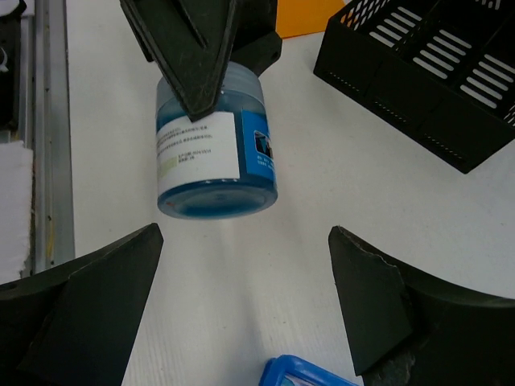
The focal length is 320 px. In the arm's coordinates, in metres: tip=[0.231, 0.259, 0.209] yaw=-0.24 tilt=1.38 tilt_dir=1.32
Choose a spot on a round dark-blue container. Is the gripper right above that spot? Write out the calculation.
Round dark-blue container: pixel (215, 160)
Going straight down, the gripper lands at: (236, 303)
Error right in the image ≈ -0.015 m
Error up in the image ≈ 0.027 m
Image right, in the arm's axes = (cos(yaw), sin(yaw)) = (cos(-0.24), sin(-0.24)) = (0.971, -0.238)
Image up, in the arm's axes = (-sin(yaw), cos(yaw)) = (0.238, 0.971)
Move = error right × image right + error up × image up = -0.015 × (0.971, -0.238) + 0.027 × (0.238, 0.971) = (-0.008, 0.030) m
Target = tip + move = (0.231, 0.259) + (-0.008, 0.030) = (0.223, 0.289) m
Distance to move = √((-0.008)² + 0.030²) = 0.031 m
Lined up (within 0.02 m)? 0.031 ≥ 0.02, so no
